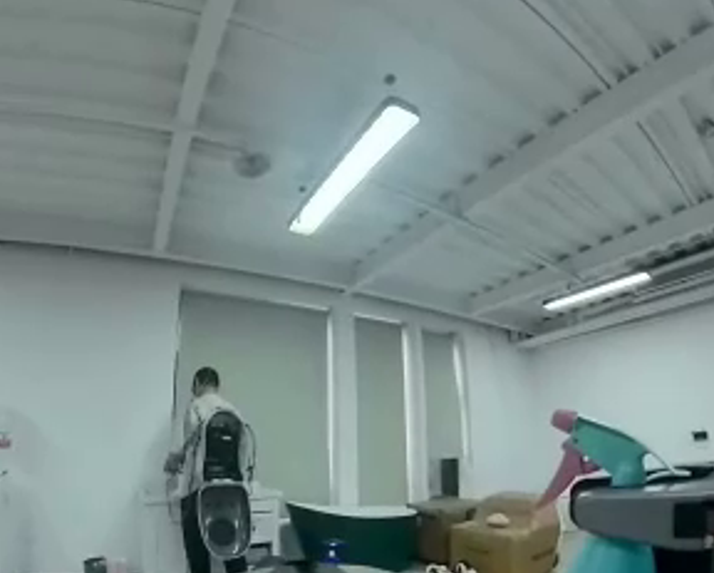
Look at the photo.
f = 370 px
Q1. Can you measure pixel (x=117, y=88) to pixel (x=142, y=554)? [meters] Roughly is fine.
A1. 2.78 meters

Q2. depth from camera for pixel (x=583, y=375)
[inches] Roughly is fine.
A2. 185 inches

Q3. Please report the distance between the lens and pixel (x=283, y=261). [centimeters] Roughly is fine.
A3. 342 centimeters

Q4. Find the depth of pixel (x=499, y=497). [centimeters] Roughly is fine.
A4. 279 centimeters

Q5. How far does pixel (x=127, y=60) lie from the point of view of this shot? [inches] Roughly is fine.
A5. 60 inches

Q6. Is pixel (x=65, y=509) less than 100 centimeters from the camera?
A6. no

